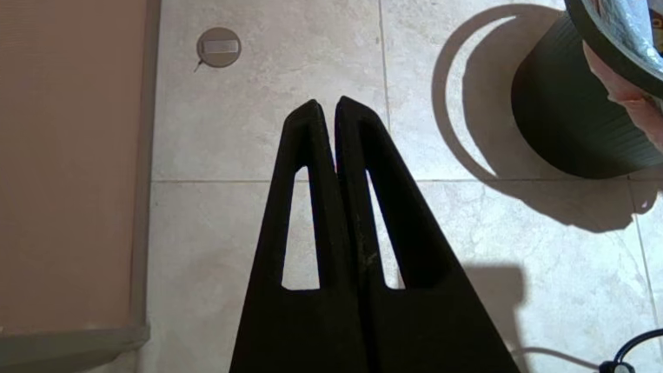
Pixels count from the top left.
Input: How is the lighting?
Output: Bright, with strong shadows
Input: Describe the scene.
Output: A black two-fingered gripper points out over a pale tiled floor. A dark round container with a plastic liner stands at the upper right, casting a shadow, and a small round disc lies on the floor at the upper left. A brownish panel runs down the left side, and a black cable shows at the lower right.
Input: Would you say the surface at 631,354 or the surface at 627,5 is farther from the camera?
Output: The surface at 631,354
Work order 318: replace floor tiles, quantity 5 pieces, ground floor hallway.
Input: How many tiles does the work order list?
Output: The work order lists 5 tiles.
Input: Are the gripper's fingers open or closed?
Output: Closed, or nearly so
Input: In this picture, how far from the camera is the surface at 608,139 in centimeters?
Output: 63.0cm
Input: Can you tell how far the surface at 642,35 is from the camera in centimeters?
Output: 47.7cm
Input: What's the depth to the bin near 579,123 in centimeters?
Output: 64.3cm
